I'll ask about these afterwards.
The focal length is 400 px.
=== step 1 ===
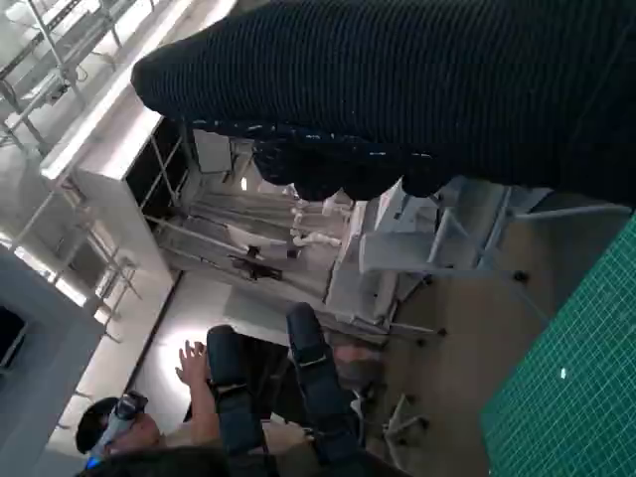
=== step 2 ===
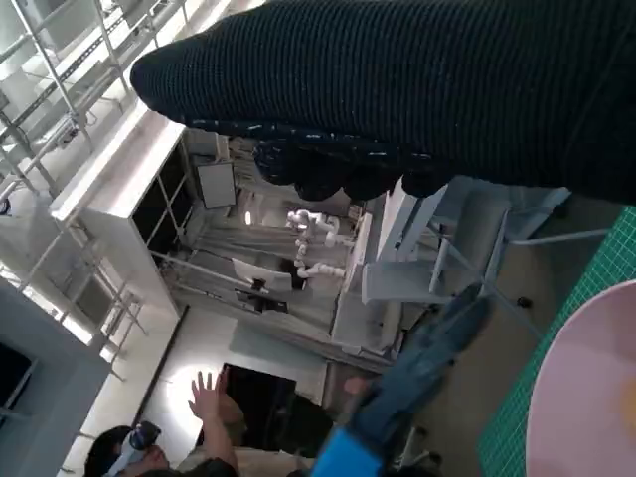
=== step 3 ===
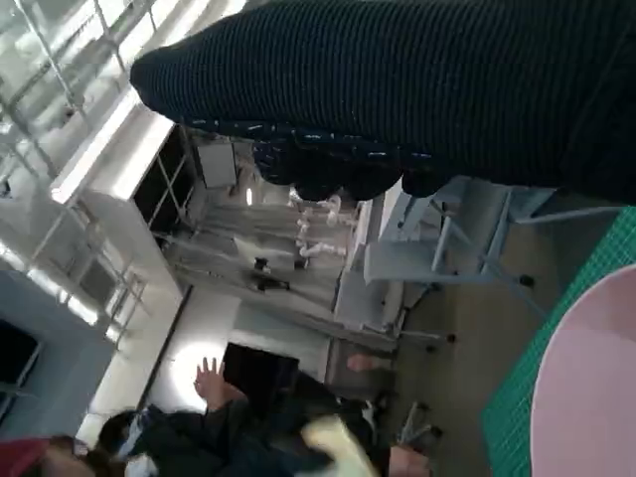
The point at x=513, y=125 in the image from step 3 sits 2.5 in from the camera.
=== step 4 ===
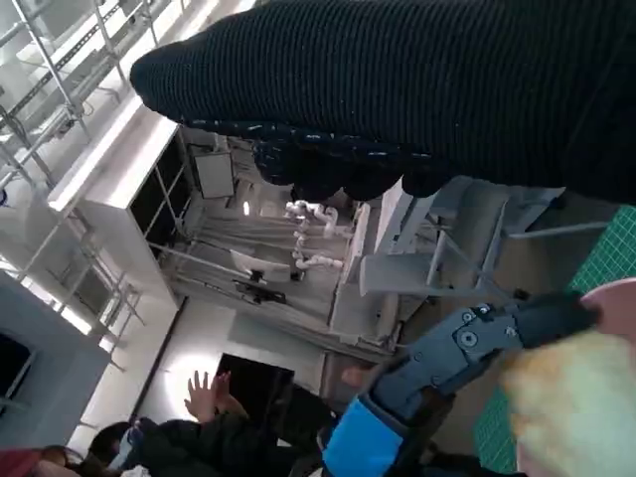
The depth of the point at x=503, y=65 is 3.0 in.
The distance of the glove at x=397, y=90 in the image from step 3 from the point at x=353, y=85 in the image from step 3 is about 0.3 in.
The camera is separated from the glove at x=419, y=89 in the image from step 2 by 3.2 in.
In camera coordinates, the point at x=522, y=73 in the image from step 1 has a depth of 2.9 in.
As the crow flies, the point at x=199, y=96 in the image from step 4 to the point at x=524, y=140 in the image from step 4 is 2.8 in.
